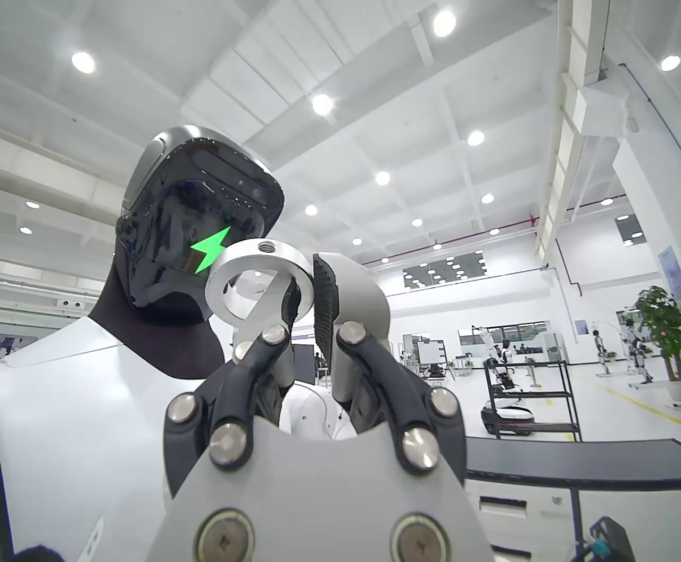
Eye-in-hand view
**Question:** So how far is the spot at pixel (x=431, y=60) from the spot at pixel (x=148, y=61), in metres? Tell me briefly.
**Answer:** About 3.33 m, straight-line.

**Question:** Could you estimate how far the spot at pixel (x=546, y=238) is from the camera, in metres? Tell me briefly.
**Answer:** Looks like 5.19 m.

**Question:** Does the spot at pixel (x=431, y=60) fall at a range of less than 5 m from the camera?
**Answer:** yes

